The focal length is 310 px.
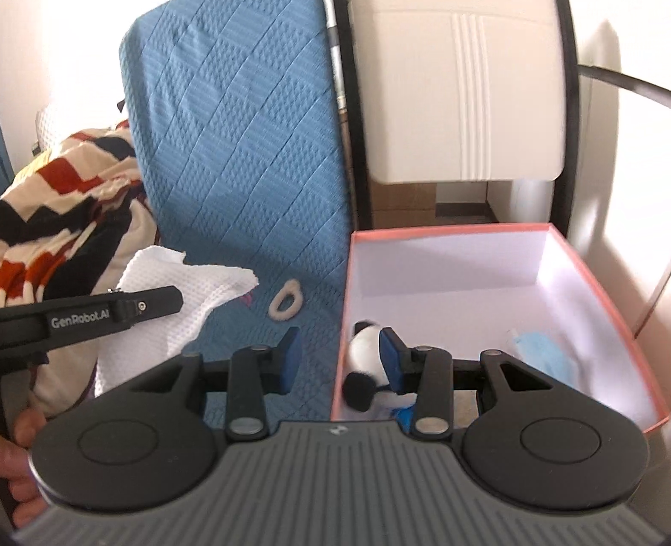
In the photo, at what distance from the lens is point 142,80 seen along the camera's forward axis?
368 mm

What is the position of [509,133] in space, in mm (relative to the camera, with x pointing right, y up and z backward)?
(236, 186, -350)

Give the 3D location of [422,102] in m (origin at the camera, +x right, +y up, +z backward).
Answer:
(0.110, 0.215, -0.349)

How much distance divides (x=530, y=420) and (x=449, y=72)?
40.5 cm

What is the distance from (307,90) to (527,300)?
0.444 metres

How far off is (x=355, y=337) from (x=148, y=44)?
0.523m

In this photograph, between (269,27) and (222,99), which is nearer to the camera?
(269,27)

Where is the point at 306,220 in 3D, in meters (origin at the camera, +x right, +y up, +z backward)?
(-0.044, 0.078, -0.466)

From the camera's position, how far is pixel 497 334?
0.402 m

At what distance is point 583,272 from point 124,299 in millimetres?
453

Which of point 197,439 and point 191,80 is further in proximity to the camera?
point 191,80

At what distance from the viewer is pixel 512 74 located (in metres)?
0.305

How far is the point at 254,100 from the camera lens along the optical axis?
376 millimetres

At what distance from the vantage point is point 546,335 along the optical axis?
0.375 metres

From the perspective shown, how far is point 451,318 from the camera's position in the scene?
1.441 ft

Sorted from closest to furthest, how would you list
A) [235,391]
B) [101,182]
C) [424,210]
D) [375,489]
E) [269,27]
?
[375,489] < [235,391] < [269,27] < [101,182] < [424,210]

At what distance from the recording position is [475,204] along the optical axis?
52.50 inches

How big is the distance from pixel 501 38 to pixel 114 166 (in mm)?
825

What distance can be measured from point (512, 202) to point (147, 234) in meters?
1.104

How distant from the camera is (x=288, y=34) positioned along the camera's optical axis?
315 mm

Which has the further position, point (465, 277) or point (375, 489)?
point (465, 277)

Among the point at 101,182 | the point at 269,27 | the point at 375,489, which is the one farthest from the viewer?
the point at 101,182

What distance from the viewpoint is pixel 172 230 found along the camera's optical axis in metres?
0.512
